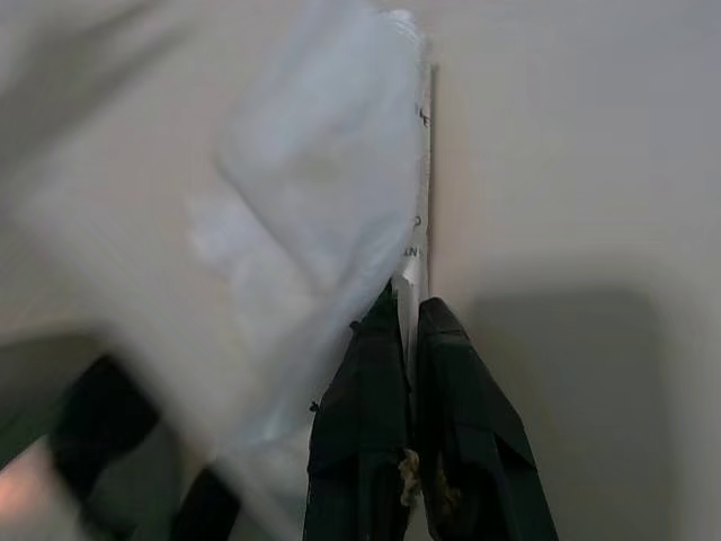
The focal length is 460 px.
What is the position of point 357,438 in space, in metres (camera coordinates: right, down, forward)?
(-0.001, 0.023, 0.061)

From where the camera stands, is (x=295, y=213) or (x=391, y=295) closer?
(x=391, y=295)

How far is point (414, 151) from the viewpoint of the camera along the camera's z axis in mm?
101

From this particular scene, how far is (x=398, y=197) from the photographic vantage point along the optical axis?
96mm

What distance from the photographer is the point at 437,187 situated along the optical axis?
0.103m

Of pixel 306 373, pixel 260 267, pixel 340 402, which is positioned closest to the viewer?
pixel 340 402

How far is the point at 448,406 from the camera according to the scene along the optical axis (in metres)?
0.066

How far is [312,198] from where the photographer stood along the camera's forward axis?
0.115m

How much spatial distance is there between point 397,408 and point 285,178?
0.073 meters

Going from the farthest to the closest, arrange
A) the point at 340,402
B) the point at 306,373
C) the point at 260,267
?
the point at 260,267 → the point at 306,373 → the point at 340,402

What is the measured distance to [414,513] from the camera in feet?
0.203

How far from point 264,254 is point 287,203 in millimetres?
19

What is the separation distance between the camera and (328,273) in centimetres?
10.3

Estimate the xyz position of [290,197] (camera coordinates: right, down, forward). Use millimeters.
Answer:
(-19, -18, 119)

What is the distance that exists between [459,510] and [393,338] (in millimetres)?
30

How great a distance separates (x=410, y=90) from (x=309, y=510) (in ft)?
0.291

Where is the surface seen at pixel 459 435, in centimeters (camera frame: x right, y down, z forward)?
(1.3, 2.4, 6.3)

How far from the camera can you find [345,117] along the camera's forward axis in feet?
0.356

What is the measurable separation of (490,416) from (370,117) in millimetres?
72

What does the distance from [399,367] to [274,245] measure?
0.061 meters

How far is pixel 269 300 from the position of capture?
0.437 ft

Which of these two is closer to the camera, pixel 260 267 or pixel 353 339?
pixel 353 339

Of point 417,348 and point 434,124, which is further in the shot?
point 434,124
